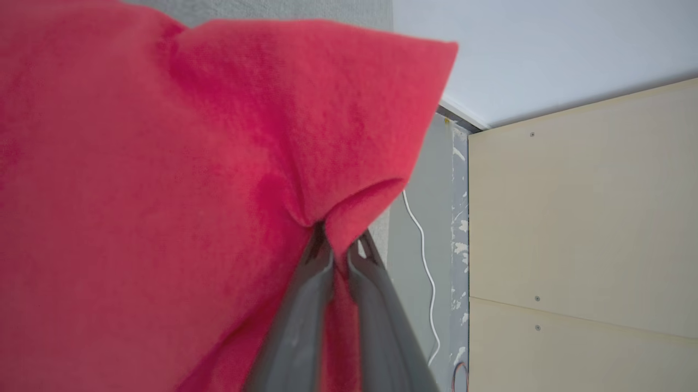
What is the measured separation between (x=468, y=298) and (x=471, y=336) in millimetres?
144

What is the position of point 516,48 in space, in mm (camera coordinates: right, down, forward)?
(347, -347, 541)

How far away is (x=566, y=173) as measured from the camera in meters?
0.748

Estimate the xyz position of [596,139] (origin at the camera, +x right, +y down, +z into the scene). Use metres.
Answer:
(0.669, -0.206, 0.700)

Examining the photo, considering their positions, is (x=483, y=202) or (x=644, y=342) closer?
(x=644, y=342)

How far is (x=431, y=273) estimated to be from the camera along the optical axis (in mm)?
861

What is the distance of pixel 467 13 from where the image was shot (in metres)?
0.465

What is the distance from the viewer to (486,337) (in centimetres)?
91.6

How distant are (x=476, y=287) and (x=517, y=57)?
0.722 m

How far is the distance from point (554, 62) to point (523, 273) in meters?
0.587

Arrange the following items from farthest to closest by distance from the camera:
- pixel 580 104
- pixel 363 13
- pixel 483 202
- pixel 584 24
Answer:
pixel 483 202 > pixel 580 104 > pixel 584 24 > pixel 363 13

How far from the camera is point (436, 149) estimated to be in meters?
0.865

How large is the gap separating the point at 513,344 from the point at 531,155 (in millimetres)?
607

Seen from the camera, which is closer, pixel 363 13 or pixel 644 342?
pixel 363 13

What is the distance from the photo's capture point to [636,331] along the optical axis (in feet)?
1.984

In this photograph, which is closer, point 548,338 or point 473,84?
point 473,84

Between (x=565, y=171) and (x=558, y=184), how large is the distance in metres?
0.042

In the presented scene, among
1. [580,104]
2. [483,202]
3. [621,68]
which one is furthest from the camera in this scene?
[483,202]

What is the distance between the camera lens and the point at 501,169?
886 millimetres

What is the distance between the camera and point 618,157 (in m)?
0.657

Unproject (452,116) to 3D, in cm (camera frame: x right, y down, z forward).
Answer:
(32.5, -31.2, 83.7)

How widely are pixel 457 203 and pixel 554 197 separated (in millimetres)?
283

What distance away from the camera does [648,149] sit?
62.2cm
